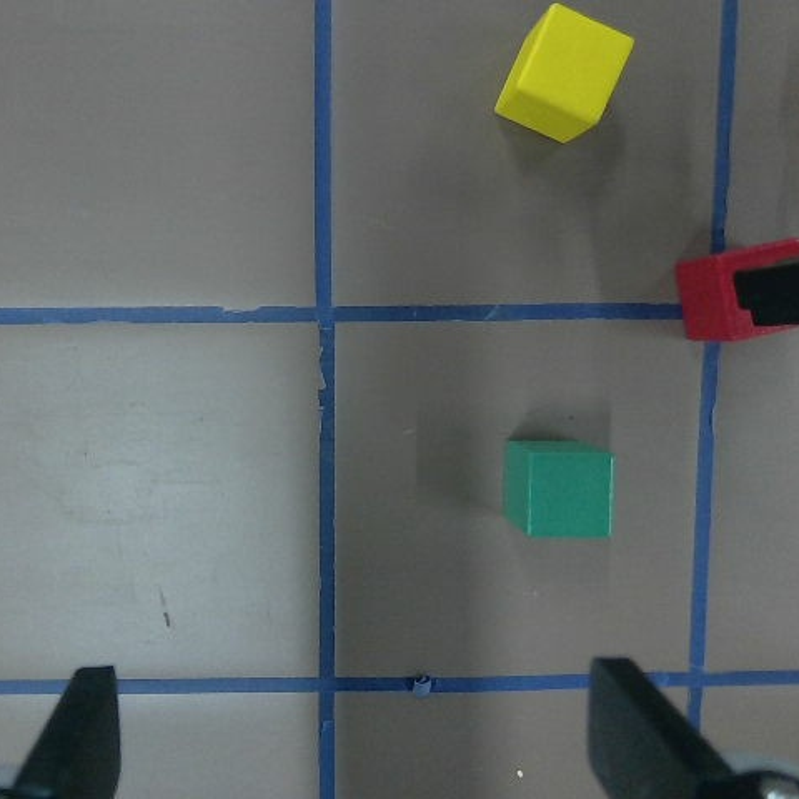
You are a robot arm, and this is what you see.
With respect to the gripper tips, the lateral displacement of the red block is 23.2 cm right.
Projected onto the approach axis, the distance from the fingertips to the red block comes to 29.9 cm.
